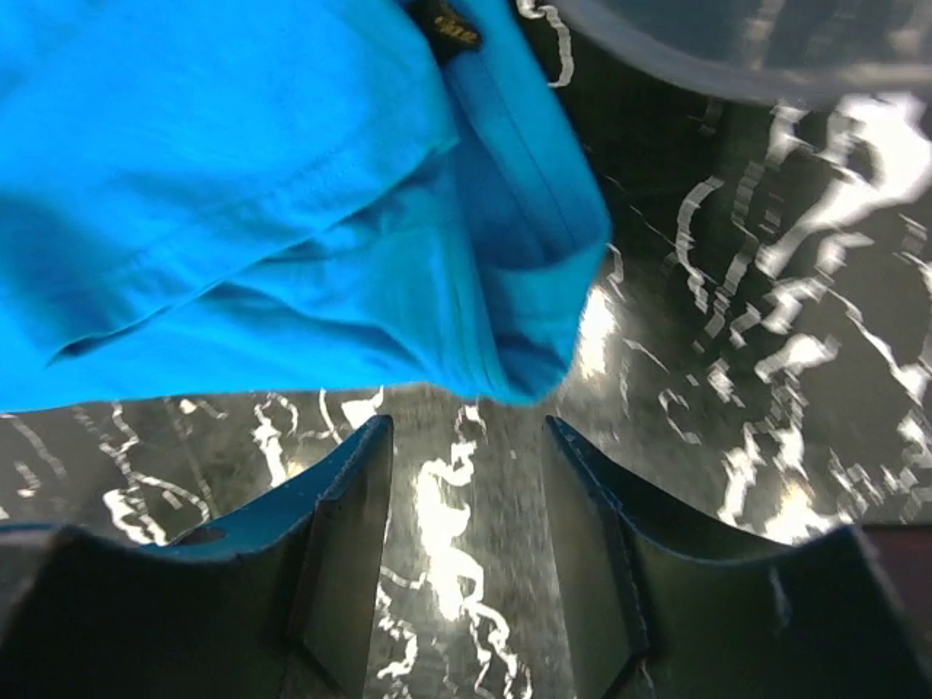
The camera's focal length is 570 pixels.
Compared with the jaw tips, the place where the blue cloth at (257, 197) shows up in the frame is higher.
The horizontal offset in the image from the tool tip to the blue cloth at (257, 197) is 6.3 centimetres to the left.
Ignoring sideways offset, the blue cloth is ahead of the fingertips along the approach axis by 6.7 centimetres.
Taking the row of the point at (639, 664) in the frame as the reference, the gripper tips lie above it.
